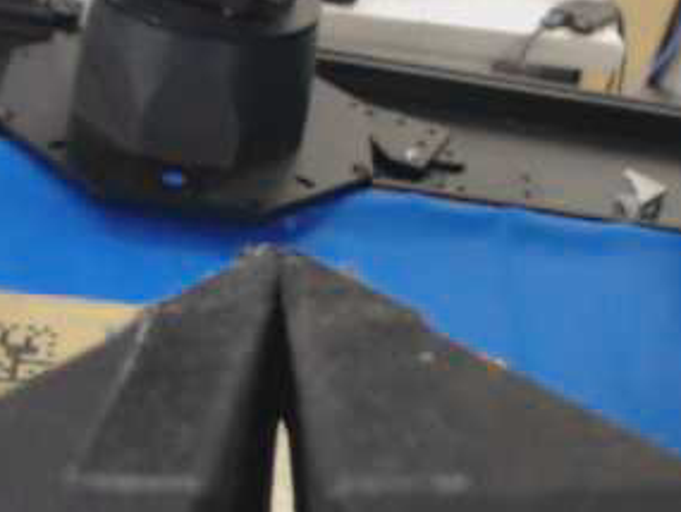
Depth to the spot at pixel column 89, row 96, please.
Approximately 31.6 in.
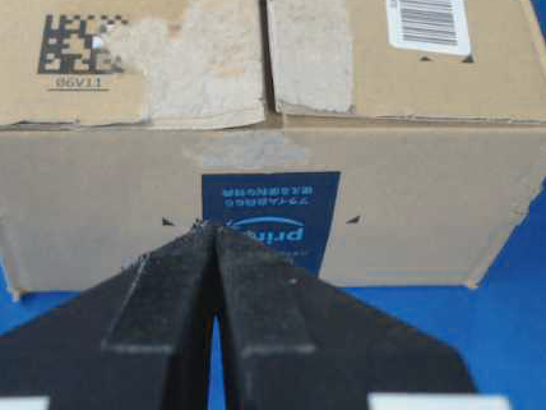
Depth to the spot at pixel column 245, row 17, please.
Approximately 11.6 in.
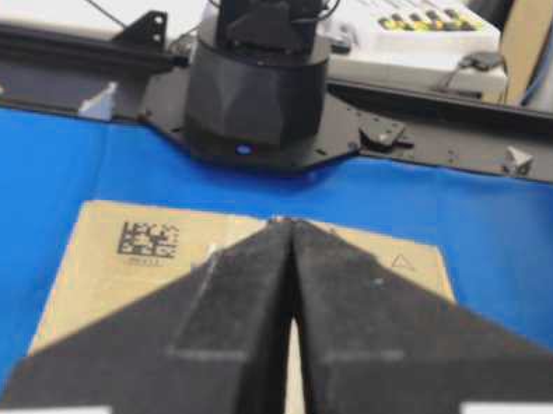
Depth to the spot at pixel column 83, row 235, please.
Approximately 18.9 in.
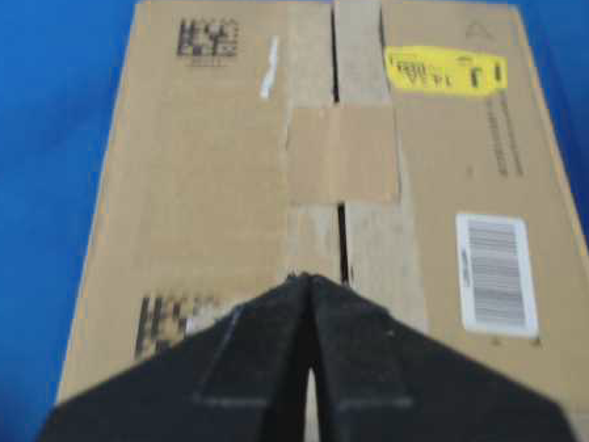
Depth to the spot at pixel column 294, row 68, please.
Approximately 16.7 in.
